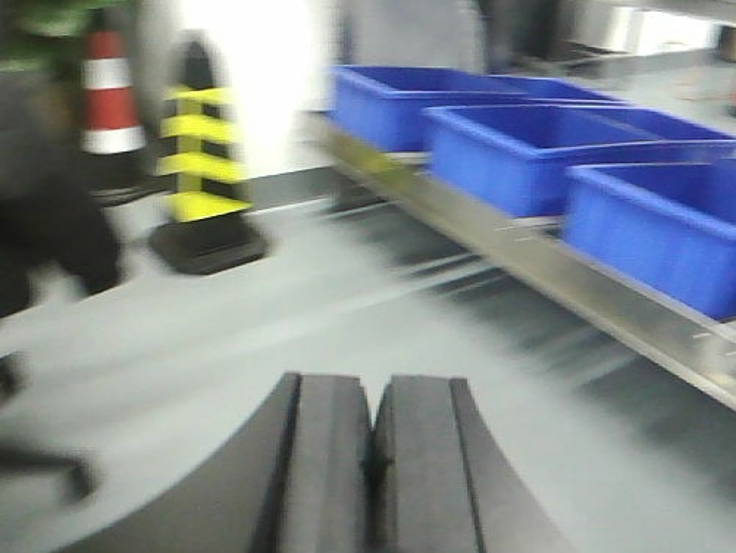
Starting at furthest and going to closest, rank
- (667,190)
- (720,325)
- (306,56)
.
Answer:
(306,56)
(667,190)
(720,325)

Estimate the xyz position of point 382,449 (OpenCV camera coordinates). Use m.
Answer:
(0.002, 0.026, 0.110)

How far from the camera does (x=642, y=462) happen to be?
1.508m

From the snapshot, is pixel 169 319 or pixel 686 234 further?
pixel 169 319

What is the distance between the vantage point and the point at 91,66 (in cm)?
215.2

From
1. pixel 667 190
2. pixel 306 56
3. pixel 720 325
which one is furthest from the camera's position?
pixel 306 56

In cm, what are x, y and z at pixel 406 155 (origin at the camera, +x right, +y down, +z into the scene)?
(10.0, -31.9, 190.3)

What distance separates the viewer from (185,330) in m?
1.805

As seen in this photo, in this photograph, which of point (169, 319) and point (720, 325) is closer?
point (720, 325)

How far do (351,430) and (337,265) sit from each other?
80.44 inches

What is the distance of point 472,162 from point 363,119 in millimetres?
404

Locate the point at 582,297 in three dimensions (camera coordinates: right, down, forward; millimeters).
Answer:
(428, 42, 1457)

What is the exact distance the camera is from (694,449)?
155.3 centimetres

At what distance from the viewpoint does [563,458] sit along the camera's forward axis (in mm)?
1513

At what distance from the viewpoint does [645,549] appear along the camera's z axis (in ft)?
4.324

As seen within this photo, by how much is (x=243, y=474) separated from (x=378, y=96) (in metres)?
1.851

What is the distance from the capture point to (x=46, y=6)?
2018mm

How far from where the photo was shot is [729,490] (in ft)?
4.768

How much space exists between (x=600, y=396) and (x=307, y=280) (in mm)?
838

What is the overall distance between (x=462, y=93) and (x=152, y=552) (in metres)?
2.015

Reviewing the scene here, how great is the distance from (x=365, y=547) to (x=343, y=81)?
1998 mm

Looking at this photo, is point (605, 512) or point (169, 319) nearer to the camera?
point (605, 512)

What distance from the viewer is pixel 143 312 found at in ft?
6.135
